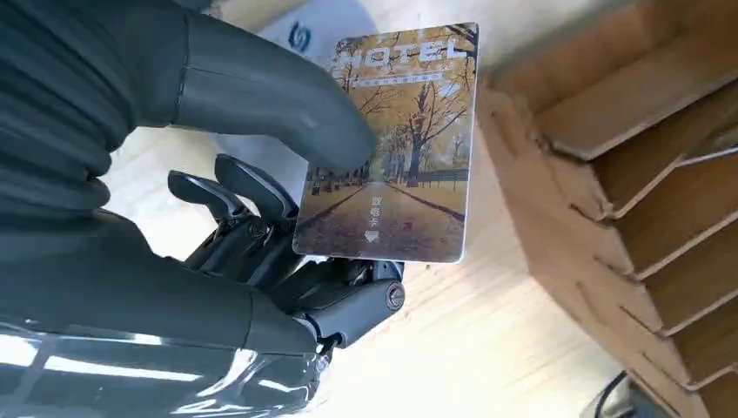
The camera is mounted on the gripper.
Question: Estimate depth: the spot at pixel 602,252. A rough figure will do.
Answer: approx. 0.16 metres

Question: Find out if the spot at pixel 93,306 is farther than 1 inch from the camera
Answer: yes

